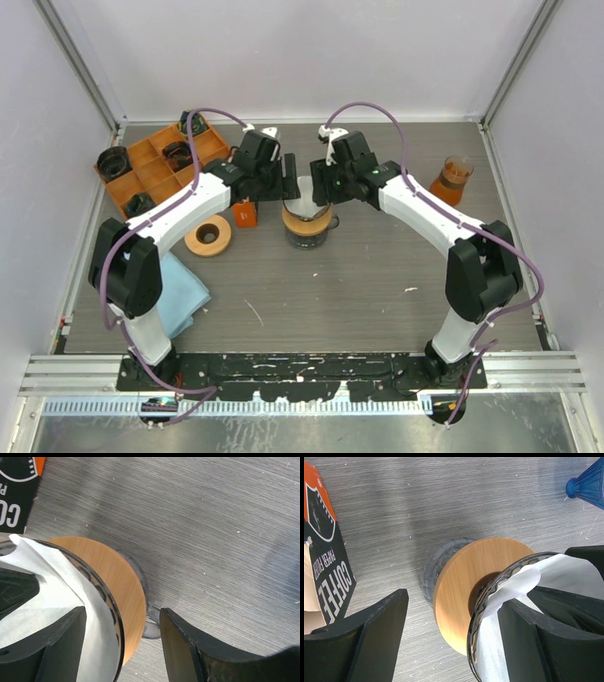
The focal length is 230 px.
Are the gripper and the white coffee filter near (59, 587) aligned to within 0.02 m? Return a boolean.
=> False
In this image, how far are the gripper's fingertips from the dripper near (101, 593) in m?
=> 0.035
